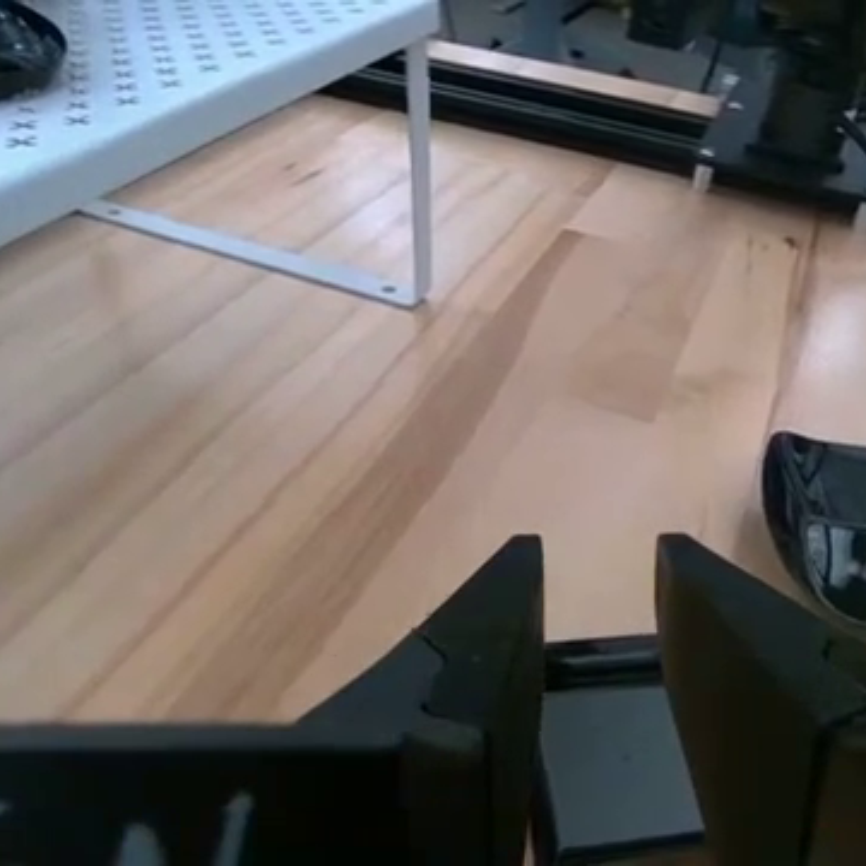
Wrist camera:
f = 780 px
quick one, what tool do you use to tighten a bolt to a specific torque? A torque wrench
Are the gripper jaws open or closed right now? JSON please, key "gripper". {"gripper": "open"}
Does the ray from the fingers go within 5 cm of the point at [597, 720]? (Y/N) N.
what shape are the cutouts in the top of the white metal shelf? Small X-like crosses
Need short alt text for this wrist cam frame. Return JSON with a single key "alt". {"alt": "Black gripper jaws over a wooden surface, with a white perforated metal shelf at upper left and a glossy black object at the right edge"}
